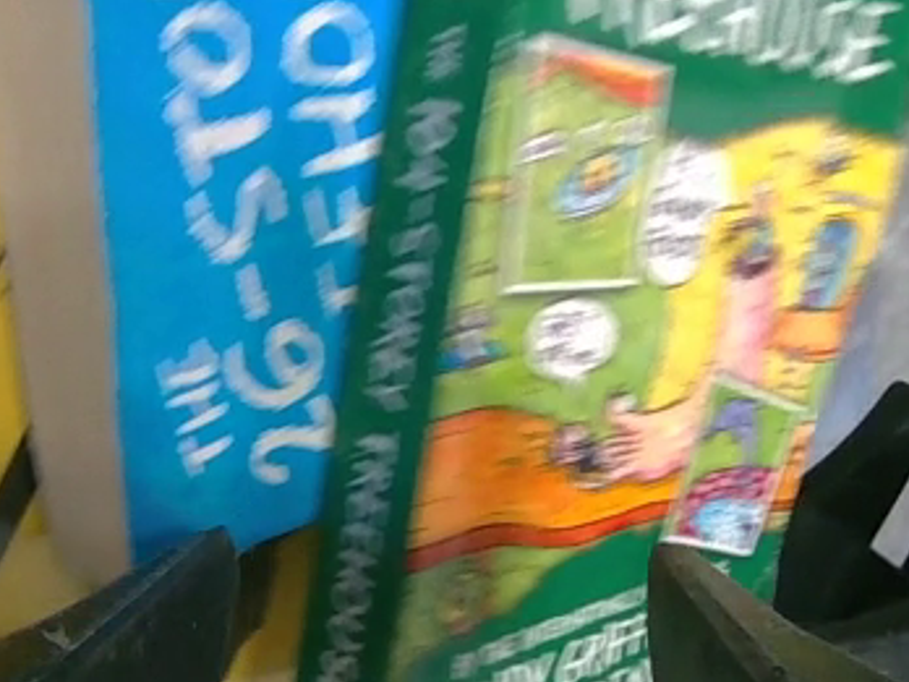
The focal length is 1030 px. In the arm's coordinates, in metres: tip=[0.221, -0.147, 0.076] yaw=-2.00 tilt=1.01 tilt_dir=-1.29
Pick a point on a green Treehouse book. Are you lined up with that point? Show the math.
Green Treehouse book: at (656, 79)
Where the gripper would land if lowered vertically: (351, 528)
Error right in the image ≈ 0.060 m
Error up in the image ≈ 0.067 m
Image right, in the arm's axes = (cos(yaw), sin(yaw)) = (cos(-2.00), sin(-2.00)) = (-0.416, -0.909)
Image up, in the arm's axes = (-sin(yaw), cos(yaw)) = (0.909, -0.416)
Move = error right · image right + error up · image up = 0.060 · (-0.416, -0.909) + 0.067 · (0.909, -0.416) = (0.036, -0.082) m
Goal = tip + move = (0.221, -0.147) + (0.036, -0.082) = (0.257, -0.229) m
Length of the move = √(0.036² + (-0.082)²) = 0.090 m
Lined up (within 0.02 m)? 0.090 ≥ 0.02, so no
